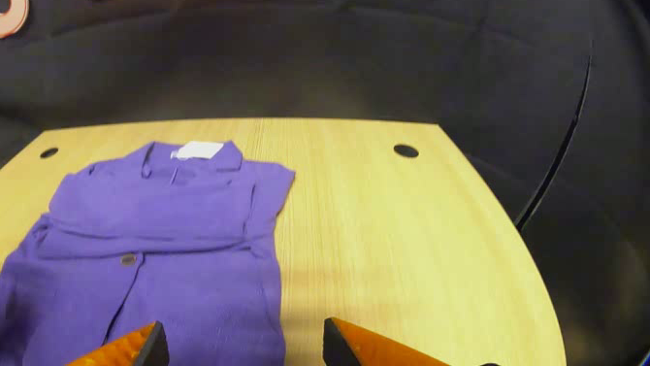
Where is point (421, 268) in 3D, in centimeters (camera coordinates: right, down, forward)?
(12.9, 11.8, 37.4)

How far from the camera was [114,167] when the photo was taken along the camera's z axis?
0.484 meters

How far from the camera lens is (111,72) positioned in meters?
0.530

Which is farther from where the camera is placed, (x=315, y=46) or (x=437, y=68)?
(x=437, y=68)

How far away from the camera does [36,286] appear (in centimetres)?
22.0

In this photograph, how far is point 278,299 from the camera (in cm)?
30.8

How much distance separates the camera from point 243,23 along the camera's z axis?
0.505 meters

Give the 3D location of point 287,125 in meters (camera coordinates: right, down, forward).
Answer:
(-0.080, -0.147, 0.696)

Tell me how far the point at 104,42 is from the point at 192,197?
438 millimetres

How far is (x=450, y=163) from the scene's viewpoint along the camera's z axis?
630 millimetres

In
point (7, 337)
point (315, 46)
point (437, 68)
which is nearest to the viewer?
point (7, 337)

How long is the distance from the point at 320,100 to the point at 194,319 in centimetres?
56.9

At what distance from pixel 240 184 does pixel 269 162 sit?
8.7 centimetres

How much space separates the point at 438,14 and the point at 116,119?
80.0 cm

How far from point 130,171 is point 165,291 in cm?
30.7

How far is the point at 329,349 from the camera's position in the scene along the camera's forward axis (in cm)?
13.7

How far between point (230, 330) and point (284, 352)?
5.9cm

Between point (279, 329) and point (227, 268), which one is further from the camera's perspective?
point (227, 268)

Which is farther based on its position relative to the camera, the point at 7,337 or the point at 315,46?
the point at 315,46

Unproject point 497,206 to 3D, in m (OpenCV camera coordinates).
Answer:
(0.329, 0.042, 0.520)

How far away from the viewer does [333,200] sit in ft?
1.574

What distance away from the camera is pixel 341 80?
0.642m

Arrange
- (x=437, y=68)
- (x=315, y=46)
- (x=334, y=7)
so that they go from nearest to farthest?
(x=334, y=7) → (x=315, y=46) → (x=437, y=68)
